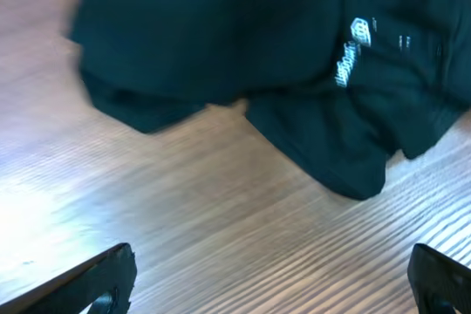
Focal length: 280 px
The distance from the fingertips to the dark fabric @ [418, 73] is 0.26 m.
